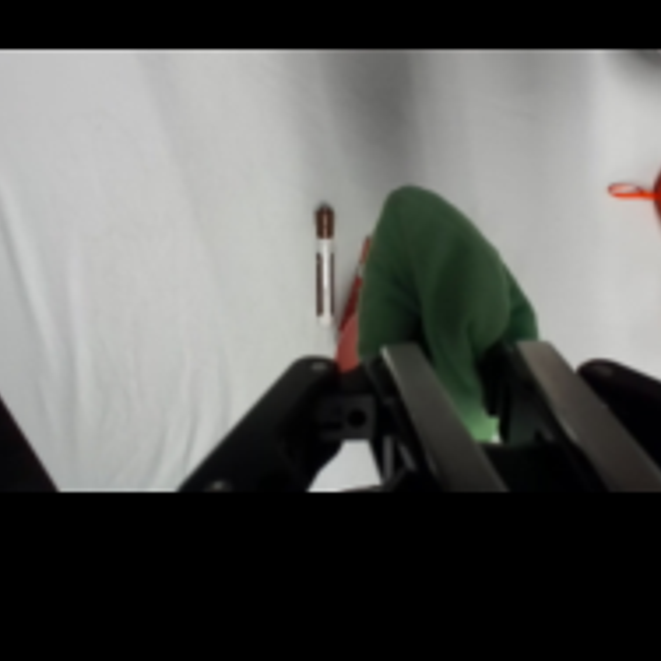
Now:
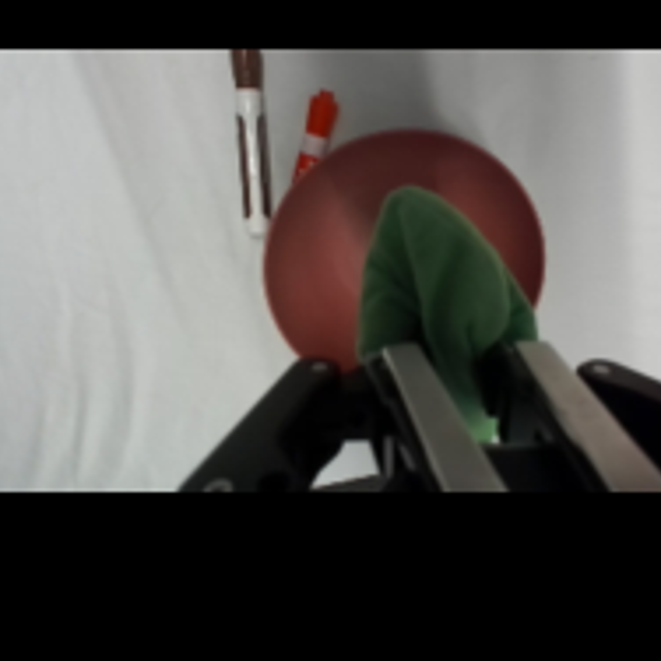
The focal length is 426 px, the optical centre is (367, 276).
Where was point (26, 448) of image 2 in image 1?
[151, 457]
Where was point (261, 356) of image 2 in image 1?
hidden
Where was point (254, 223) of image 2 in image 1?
[323, 318]
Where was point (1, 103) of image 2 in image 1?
[161, 239]
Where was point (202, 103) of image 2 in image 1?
[292, 242]
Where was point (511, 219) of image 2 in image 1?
hidden
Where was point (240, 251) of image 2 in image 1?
[311, 333]
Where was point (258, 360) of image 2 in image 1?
hidden
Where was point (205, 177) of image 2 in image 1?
[291, 287]
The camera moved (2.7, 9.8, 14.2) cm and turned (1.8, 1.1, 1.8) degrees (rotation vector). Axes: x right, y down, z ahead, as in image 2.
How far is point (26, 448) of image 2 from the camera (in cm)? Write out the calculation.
Match in image 1: (151, 457)
Lens distortion: small
Corrected for the turn = (151, 457) rotated by (-1.8, -1.1, -1.8) degrees = (144, 482)
Disparity in x = 144 - 26 = 118 px
Pixels from centre = 144 - 367 = -223 px
Depth = (focal length * move right - pixels from centre * move ahead) / disparity = (426 * 2.7 - (-223) * 14.2) / 118 = (1150.2 - (-3166.6)) / 118 = 4316.8 / 118 = 36.6 cm
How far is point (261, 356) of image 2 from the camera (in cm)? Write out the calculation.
Match in image 1: hidden, so can't triangulate
Depth by eye ≈ 34.6 cm
